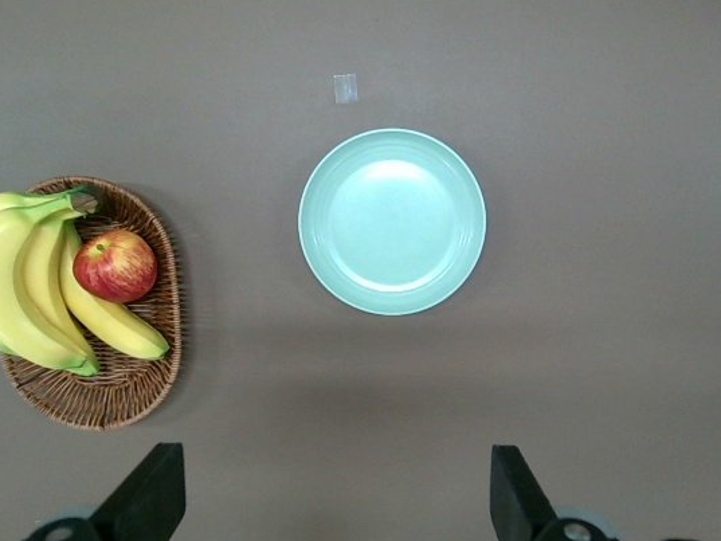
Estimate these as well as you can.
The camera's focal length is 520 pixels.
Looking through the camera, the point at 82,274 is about 52.5 centimeters away.
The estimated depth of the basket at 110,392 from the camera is 60.1 centimeters.
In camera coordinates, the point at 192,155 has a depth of 57.4 centimeters.
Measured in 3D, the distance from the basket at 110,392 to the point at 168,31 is 40.8 centimeters.
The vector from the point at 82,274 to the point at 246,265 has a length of 16.3 centimeters.
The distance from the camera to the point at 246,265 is 58.7 centimeters.
